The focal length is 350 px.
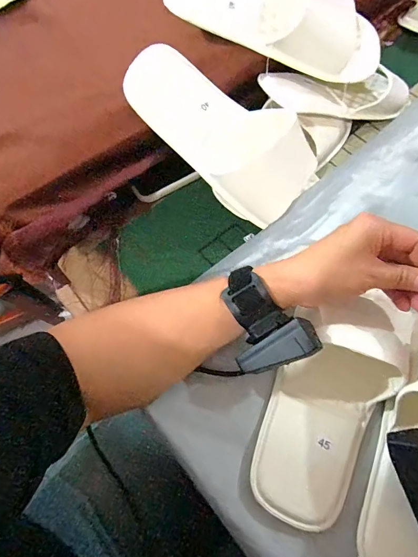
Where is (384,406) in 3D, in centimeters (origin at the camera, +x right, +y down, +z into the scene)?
(16.6, 12.1, 33.4)

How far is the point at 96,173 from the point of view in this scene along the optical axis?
1.107ft

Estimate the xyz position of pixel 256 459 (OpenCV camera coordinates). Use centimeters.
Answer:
(4.2, 16.0, 31.5)

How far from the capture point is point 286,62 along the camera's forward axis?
0.371 meters

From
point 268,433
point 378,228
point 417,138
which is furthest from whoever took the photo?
point 417,138

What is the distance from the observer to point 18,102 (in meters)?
0.349

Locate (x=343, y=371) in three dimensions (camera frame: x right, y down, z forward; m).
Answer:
(0.160, 0.111, 0.420)

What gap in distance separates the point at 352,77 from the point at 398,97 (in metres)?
0.098

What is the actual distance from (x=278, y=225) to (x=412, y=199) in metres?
0.186

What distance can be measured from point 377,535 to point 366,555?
0.017 m

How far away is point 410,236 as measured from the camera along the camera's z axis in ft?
0.922

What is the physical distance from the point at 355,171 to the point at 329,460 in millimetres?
322

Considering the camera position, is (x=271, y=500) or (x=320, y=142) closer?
(x=271, y=500)

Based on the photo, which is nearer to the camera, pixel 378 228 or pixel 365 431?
pixel 378 228

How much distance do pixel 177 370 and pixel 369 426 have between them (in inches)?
7.34

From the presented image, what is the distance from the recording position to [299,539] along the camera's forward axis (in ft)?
0.978

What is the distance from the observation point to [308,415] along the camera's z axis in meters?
0.323

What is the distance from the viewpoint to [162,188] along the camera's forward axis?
421mm

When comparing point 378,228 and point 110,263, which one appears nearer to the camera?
point 378,228

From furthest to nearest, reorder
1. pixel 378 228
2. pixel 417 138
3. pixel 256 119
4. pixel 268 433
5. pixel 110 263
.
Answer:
1. pixel 417 138
2. pixel 110 263
3. pixel 256 119
4. pixel 268 433
5. pixel 378 228

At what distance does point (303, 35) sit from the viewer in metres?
0.352

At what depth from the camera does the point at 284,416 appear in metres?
0.324

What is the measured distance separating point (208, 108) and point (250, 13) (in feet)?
0.416
